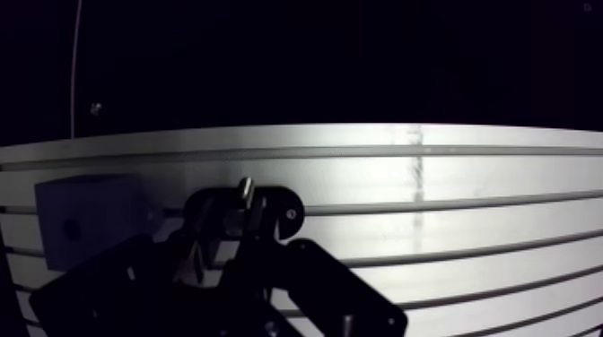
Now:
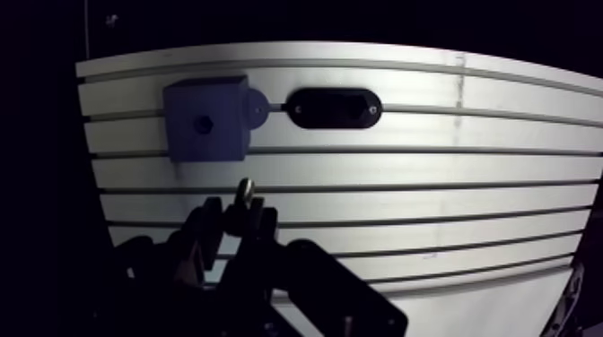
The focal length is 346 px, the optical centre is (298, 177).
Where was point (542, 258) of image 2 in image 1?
out of view
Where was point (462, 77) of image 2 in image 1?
[420, 159]
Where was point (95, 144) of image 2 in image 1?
[8, 238]
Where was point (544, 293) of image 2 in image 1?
out of view
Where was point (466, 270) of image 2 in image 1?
out of view
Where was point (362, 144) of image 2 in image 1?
hidden
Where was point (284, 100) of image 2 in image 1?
[182, 204]
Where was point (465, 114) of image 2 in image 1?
[428, 209]
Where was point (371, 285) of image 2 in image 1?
out of view
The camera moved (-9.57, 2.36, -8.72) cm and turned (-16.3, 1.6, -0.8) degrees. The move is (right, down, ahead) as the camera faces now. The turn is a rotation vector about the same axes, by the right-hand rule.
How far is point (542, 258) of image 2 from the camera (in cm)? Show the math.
In image 1: out of view, so can't triangulate
Depth ≈ 48.6 cm
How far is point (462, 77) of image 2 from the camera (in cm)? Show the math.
In image 1: (420, 159)
Lens distortion: too large to triangulate
Depth ≈ 36.6 cm
